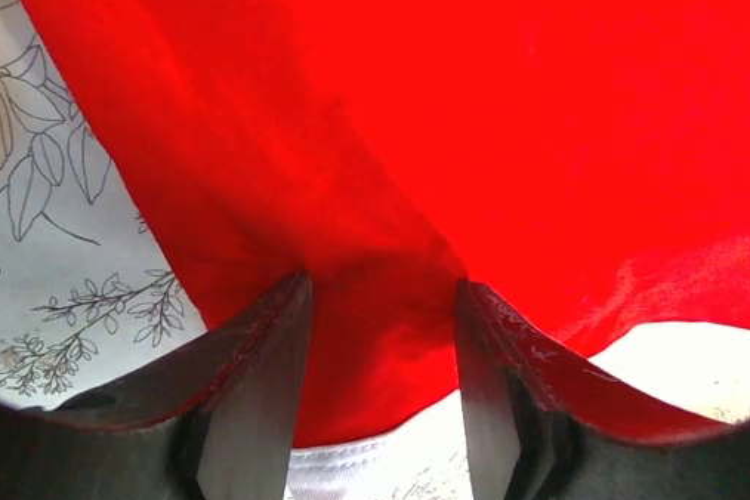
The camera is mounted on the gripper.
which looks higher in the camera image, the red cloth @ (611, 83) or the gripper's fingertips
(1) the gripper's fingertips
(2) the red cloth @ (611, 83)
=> (2)
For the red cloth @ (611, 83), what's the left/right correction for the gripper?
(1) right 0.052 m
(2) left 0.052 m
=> (1)
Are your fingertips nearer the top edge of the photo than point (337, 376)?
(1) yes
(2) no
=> (1)
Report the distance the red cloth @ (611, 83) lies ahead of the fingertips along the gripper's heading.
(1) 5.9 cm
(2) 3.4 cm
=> (2)
